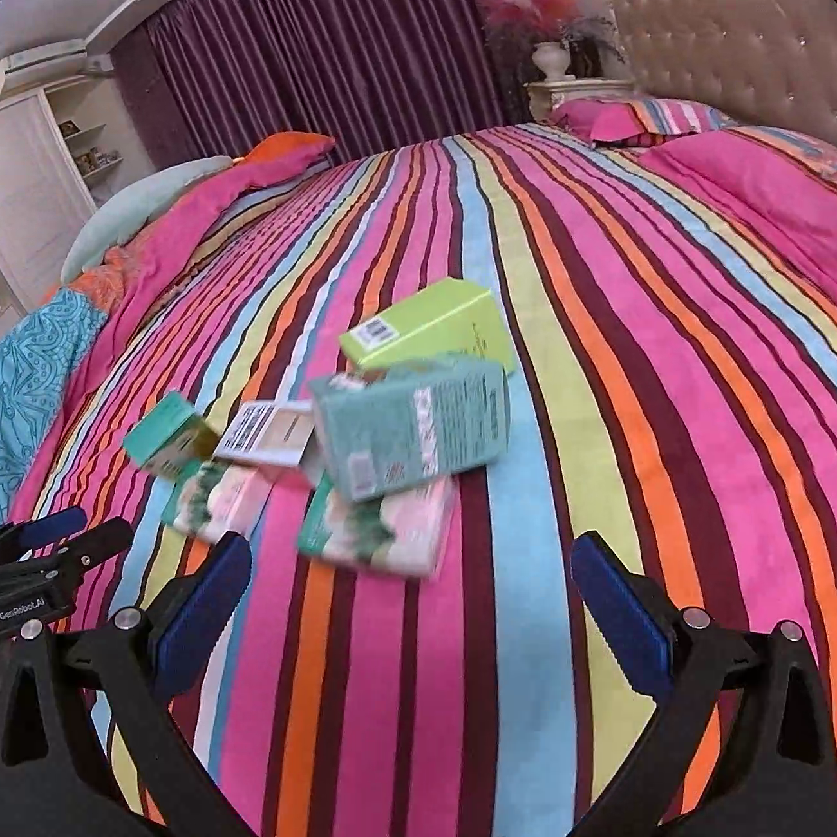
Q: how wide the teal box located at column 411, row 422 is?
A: Around 5 centimeters, I'd say.
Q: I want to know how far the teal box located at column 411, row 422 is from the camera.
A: It's roughly 17 centimeters from the lens.
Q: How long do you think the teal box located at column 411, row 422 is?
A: 9 centimeters, roughly.
